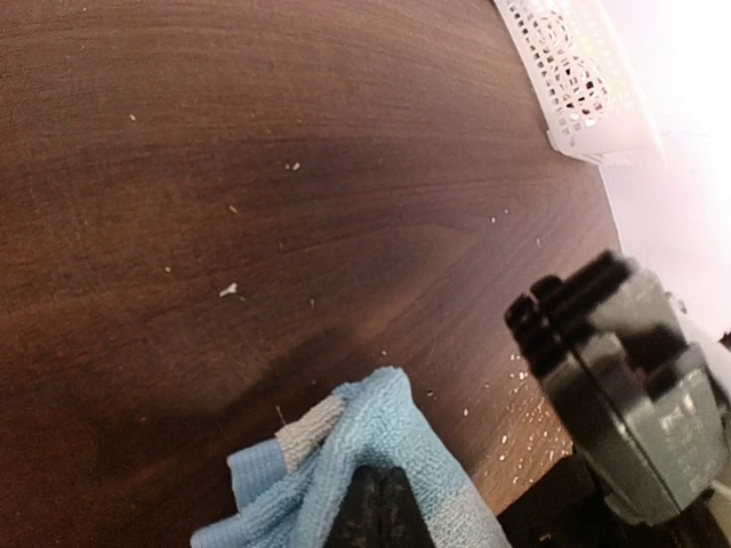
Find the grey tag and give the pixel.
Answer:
(306,430)

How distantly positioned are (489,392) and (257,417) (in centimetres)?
12.2

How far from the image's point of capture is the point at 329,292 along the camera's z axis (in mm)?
123

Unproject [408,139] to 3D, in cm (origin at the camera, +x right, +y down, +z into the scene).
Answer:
(1.5, -6.7, 16.8)

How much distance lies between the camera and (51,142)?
0.07m

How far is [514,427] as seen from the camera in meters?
0.19

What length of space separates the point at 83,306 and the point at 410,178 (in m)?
0.13

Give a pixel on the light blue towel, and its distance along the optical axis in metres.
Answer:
(394, 451), 0.091 metres

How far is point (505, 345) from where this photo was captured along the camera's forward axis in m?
0.20

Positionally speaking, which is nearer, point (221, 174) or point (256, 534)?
point (256, 534)

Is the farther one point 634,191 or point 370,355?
point 634,191

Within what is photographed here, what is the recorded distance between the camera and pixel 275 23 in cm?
12.3

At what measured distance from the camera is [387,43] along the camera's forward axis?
0.565ft

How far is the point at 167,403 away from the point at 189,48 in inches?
4.18

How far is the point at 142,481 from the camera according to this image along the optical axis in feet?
0.24

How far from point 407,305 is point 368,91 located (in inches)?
3.71

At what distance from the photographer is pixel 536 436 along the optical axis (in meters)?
0.21

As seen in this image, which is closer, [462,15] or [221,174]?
[221,174]

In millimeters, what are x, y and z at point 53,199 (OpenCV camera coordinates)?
(-77, -21, 68)
